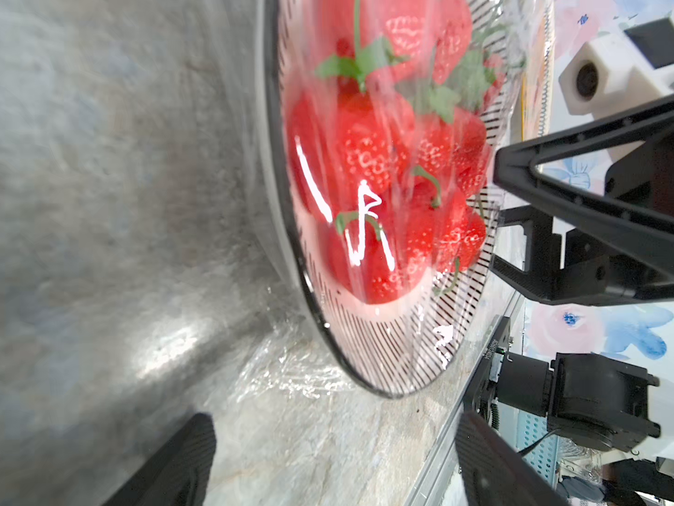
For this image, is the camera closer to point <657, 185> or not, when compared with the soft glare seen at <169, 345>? no
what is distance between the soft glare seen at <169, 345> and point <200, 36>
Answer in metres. I get 0.079 m.
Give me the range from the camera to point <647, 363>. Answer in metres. It's about 0.564 m away.
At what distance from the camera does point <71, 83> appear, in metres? Roughly 0.064 m.
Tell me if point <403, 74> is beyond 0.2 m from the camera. no
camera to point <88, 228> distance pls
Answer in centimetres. 6.8 cm from the camera.
